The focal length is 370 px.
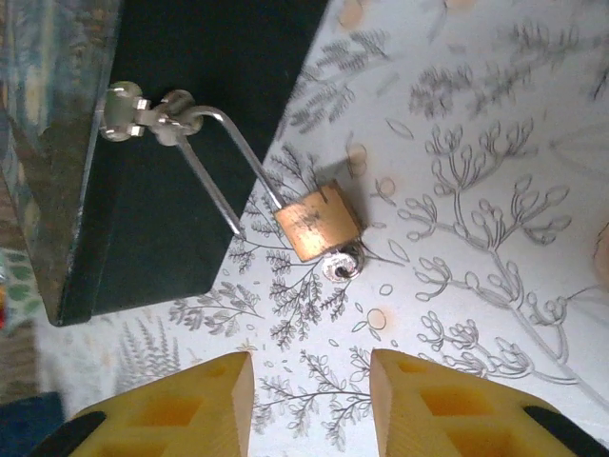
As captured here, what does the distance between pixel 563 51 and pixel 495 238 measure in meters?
0.058

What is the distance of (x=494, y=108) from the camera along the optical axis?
0.121m

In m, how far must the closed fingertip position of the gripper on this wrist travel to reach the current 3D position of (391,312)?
0.066

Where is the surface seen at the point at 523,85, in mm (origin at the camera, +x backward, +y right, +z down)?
(-115, 68, -45)

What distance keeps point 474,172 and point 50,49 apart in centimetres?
18.5

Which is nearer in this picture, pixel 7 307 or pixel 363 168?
pixel 363 168

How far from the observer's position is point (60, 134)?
160 mm

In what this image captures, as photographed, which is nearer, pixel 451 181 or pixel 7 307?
pixel 451 181

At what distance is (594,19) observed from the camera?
10.2cm

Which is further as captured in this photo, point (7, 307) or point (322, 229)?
point (7, 307)

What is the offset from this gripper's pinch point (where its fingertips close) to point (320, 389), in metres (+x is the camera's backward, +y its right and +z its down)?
(-0.086, 0.005, 0.043)

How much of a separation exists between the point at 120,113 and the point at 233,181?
7.1 centimetres

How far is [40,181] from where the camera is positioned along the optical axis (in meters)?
0.188

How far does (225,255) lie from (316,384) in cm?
9.3

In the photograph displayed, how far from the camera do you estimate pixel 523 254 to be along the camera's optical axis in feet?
0.384

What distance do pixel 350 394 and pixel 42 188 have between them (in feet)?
0.596

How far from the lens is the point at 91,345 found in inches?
16.24

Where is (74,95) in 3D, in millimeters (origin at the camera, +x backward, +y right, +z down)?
(-144, -91, -52)

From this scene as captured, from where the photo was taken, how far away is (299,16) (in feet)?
0.523

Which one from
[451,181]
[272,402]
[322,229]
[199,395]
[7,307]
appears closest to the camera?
[199,395]

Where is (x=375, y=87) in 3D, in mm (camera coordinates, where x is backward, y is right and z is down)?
(-151, 28, -57)

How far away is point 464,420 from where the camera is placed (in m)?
0.061

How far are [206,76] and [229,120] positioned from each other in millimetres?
19

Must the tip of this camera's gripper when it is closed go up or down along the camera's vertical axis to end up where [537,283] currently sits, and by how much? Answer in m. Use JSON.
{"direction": "up", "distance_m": 0.018}

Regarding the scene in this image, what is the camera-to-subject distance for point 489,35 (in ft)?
0.395

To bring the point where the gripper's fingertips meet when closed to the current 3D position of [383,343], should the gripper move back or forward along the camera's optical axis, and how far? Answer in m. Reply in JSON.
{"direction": "forward", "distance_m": 0.060}

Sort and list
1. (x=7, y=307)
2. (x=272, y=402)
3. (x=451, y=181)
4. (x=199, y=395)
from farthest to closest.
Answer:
(x=7, y=307), (x=272, y=402), (x=451, y=181), (x=199, y=395)
